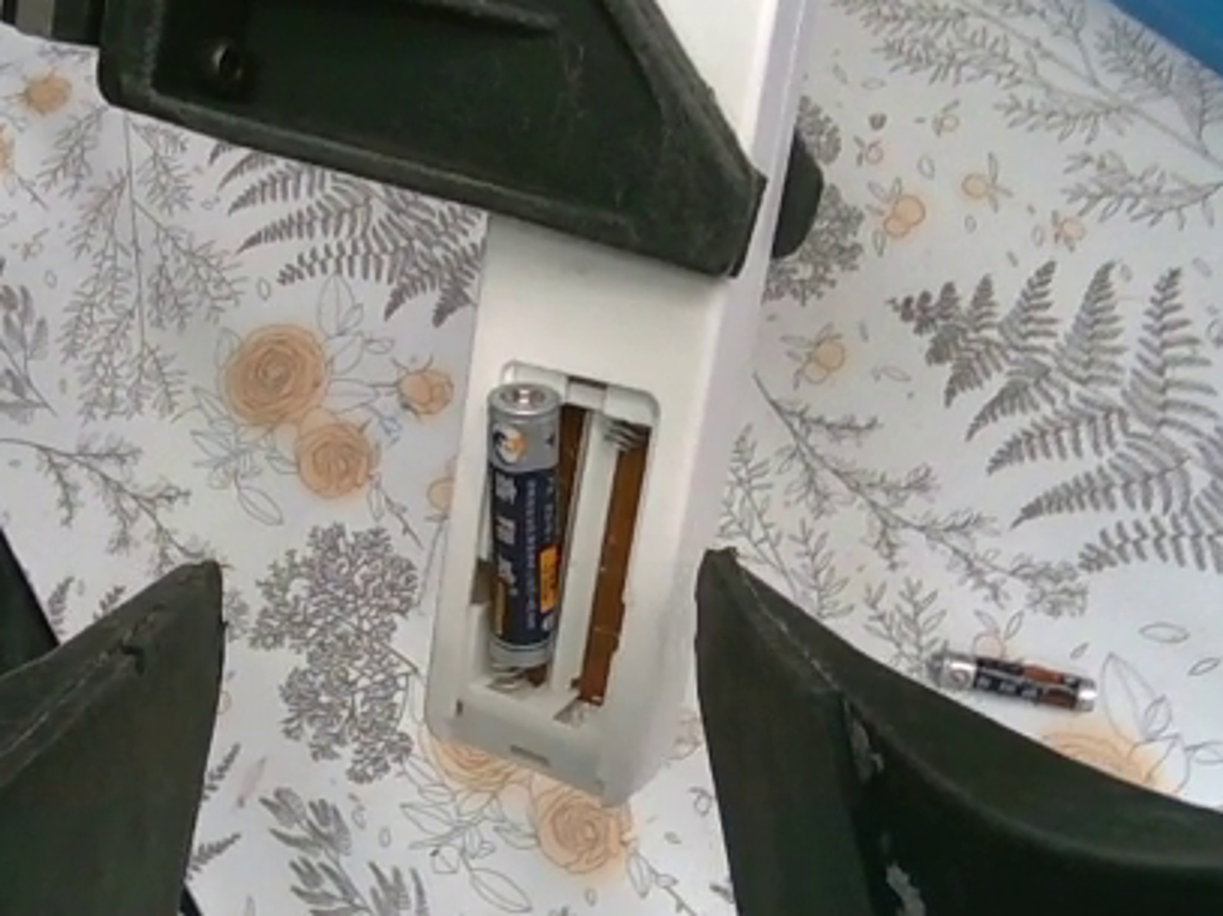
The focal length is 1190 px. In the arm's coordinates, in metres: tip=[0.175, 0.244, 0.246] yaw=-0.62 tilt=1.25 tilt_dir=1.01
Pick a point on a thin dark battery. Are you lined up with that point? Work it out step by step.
Thin dark battery: pixel (524, 409)
Spot straight below the gripper: (494, 631)
Gap right in the image ≈ 0.008 m
Gap up in the image ≈ 0.024 m
Image right, in the arm's axes = (cos(yaw), sin(yaw)) = (cos(-0.62), sin(-0.62)) = (0.814, -0.581)
Image up, in the arm's axes = (-sin(yaw), cos(yaw)) = (0.581, 0.814)
Move = gap right × image right + gap up × image up = 0.008 × (0.814, -0.581) + 0.024 × (0.581, 0.814) = (0.020, 0.015) m
New position = tip + move = (0.175, 0.244) + (0.020, 0.015) = (0.195, 0.259) m
Length of the move = √(0.020² + 0.015²) = 0.025 m
Lined up (within 0.02 m)? 0.025 ≥ 0.02, so no
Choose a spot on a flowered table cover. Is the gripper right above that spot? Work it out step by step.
Flowered table cover: pixel (1086, 409)
Spot straight below the gripper: (494, 631)
Gap right in the image ≈ 0.154 m
Gap up in the image ≈ 0.105 m
Image right, in the arm's axes = (cos(yaw), sin(yaw)) = (cos(-0.62), sin(-0.62)) = (0.814, -0.581)
Image up, in the arm's axes = (-sin(yaw), cos(yaw)) = (0.581, 0.814)
Move = gap right × image right + gap up × image up = 0.154 × (0.814, -0.581) + 0.105 × (0.581, 0.814) = (0.186, -0.004) m
New position = tip + move = (0.175, 0.244) + (0.186, -0.004) = (0.361, 0.240) m
Length of the move = √(0.186² + (-0.004)²) = 0.186 m
Lined up (within 0.02 m)? 0.186 ≥ 0.02, so no
